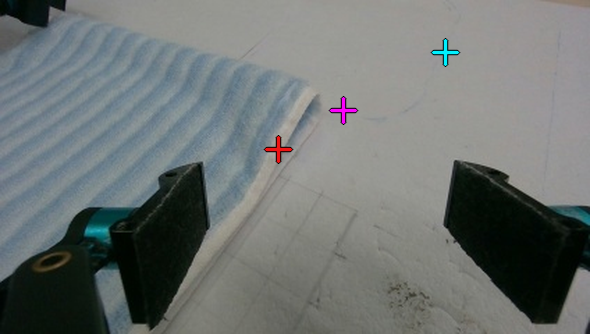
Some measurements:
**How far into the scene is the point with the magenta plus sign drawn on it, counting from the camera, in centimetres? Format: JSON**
{"result_cm": 19.0}

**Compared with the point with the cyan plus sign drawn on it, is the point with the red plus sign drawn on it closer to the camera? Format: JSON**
{"result": true}

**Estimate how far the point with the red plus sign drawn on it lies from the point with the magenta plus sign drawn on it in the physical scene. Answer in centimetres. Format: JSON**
{"result_cm": 5.3}

